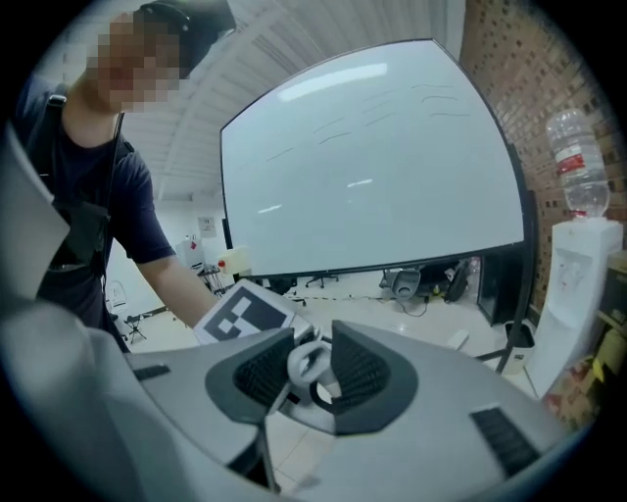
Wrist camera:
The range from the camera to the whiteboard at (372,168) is 1.3 feet.
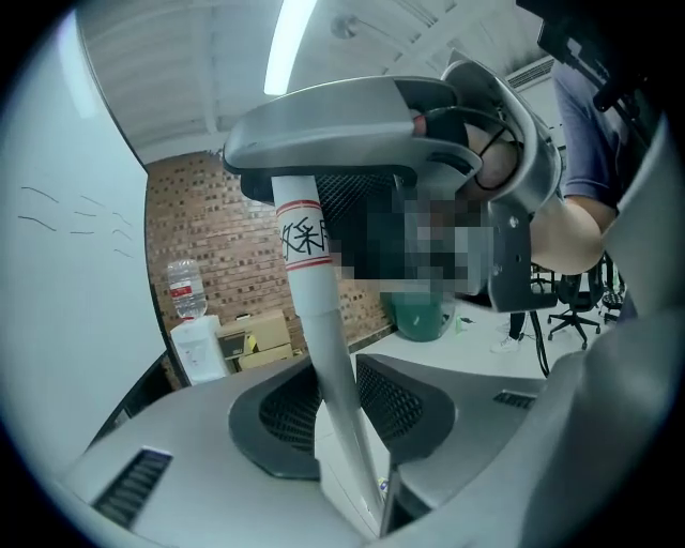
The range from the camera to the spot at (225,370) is 3.0 feet.
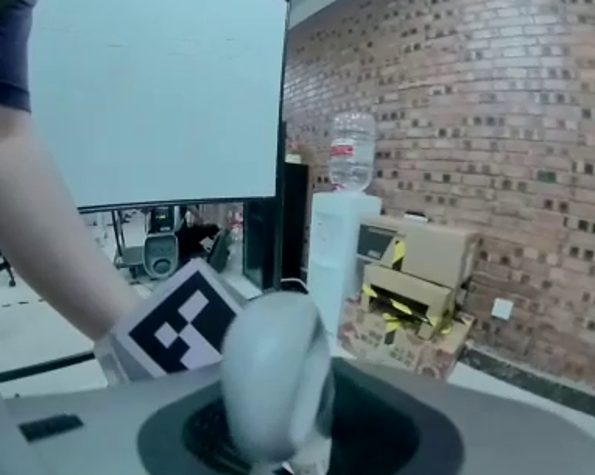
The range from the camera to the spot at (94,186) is 1.6 feet.
